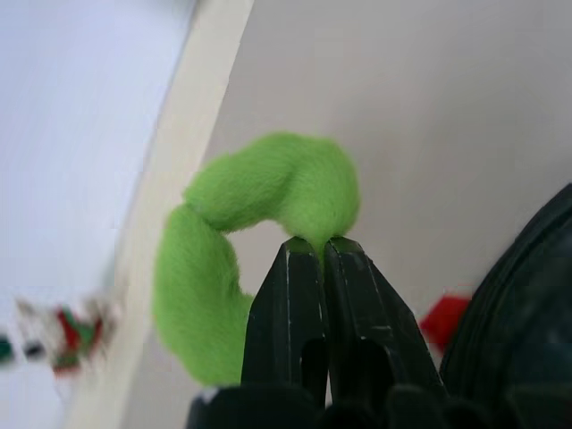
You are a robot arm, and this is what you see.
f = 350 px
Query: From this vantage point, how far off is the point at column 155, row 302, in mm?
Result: 93 mm.
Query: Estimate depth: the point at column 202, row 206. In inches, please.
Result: 3.8 in.
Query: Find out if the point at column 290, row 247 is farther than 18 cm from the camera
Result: No.
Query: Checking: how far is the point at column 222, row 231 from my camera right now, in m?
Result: 0.100 m.
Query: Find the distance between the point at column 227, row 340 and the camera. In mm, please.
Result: 89 mm.
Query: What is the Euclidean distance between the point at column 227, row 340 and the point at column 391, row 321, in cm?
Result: 4.4 cm.
